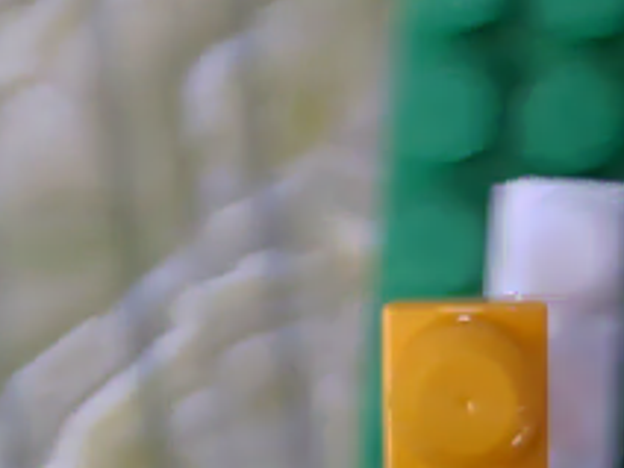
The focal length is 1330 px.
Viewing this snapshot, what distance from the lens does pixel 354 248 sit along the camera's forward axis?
0.38 meters

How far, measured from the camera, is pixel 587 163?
0.31 m

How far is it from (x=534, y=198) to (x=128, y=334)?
13.8 cm

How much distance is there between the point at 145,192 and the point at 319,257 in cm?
5.2

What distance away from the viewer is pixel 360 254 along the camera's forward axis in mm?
379

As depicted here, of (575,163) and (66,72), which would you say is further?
(66,72)

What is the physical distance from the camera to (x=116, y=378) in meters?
0.39

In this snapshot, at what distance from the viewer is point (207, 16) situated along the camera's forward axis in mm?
382

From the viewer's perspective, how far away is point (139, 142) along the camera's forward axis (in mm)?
384

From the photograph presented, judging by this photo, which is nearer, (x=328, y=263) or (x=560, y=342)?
(x=560, y=342)

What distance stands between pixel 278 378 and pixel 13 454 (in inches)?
3.01

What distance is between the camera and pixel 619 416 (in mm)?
297

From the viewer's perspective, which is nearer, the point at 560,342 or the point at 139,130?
the point at 560,342

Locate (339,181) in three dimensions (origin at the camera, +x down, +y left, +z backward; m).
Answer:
(-0.015, -0.008, -0.379)

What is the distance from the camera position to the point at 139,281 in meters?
0.39

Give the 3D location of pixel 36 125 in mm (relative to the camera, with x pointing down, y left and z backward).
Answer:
(-31, 76, -387)

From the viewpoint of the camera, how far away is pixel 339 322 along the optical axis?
37.9 centimetres

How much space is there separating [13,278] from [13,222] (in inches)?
0.62

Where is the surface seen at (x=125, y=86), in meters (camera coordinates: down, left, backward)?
(-0.041, 0.052, -0.384)

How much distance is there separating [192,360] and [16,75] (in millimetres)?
94
